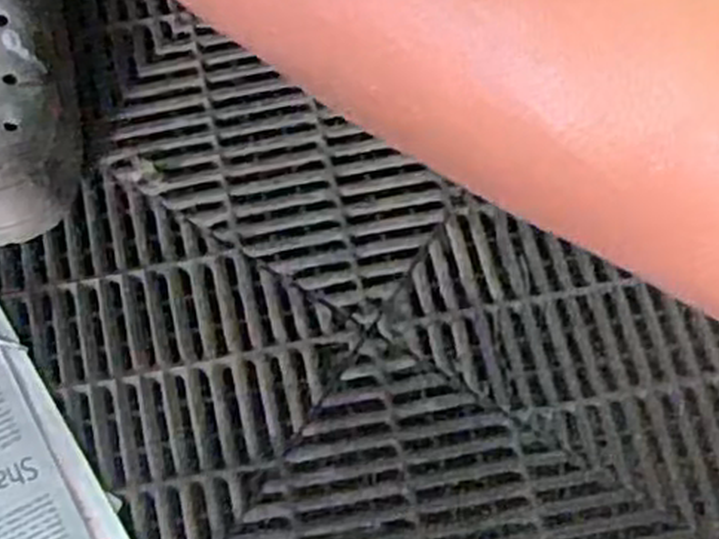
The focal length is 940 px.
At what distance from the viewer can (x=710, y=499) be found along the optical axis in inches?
19.55

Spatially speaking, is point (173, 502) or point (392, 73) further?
point (173, 502)

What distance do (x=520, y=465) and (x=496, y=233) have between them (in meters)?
0.13

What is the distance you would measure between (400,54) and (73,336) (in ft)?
1.25

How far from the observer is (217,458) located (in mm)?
481

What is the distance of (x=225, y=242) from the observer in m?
0.53

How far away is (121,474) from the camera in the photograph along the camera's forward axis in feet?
1.54

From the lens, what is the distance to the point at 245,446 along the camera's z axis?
0.48 m

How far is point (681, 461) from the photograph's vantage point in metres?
0.50

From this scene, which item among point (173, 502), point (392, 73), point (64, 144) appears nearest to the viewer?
point (392, 73)

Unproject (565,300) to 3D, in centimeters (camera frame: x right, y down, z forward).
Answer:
(11.2, 1.8, 53.2)

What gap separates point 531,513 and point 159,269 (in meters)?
0.24

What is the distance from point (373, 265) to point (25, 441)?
0.21 metres

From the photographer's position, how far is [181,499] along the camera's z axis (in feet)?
1.54

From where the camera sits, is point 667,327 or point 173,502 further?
point 667,327

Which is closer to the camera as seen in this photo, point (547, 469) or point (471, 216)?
point (547, 469)

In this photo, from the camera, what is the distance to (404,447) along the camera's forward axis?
1.595ft

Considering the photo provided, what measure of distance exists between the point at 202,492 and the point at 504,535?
15.6 centimetres

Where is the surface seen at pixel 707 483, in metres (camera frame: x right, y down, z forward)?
(0.179, 0.111, 0.499)

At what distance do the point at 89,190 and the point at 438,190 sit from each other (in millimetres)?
201

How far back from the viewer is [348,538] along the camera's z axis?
0.47 m

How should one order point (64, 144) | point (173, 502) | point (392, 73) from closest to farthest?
1. point (392, 73)
2. point (173, 502)
3. point (64, 144)

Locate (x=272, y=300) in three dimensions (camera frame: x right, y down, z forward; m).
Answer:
(-0.048, 0.017, 0.519)
